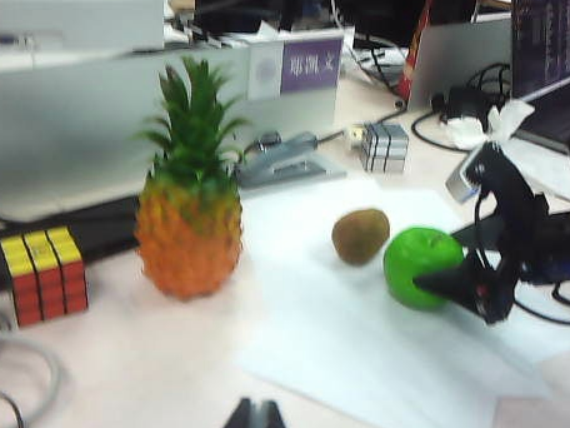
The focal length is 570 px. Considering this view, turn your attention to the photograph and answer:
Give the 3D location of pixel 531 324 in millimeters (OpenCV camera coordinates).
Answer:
(243, 109, 557)

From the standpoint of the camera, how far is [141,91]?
71.0 centimetres

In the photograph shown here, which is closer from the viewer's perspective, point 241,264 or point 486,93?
point 241,264

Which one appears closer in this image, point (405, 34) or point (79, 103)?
point (79, 103)

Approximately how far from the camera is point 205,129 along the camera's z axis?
485 millimetres

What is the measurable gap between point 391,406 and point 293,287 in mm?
165

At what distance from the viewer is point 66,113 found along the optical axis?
66.5 centimetres

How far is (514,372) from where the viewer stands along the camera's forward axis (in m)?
0.501

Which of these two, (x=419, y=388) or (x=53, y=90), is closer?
(x=419, y=388)

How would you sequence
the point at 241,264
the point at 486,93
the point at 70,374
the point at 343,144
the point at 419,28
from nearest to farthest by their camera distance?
1. the point at 70,374
2. the point at 241,264
3. the point at 343,144
4. the point at 419,28
5. the point at 486,93

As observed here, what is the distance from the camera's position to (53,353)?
483 mm

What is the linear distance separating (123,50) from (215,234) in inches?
16.30

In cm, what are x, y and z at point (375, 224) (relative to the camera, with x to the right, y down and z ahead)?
(9.7, 1.1, 60.6)

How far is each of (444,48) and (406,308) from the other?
0.673 metres

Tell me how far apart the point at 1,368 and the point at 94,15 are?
48.6 centimetres

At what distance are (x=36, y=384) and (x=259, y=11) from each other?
175.1cm

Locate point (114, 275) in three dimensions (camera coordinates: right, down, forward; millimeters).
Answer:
(-169, 61, 579)

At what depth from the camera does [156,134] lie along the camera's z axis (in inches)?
20.02

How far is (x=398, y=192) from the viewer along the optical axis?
781 mm

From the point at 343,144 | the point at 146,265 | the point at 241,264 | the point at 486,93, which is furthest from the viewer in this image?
the point at 486,93

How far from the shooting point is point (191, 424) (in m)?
0.433

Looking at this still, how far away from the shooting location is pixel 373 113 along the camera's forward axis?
3.447 ft

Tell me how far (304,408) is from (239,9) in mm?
1770
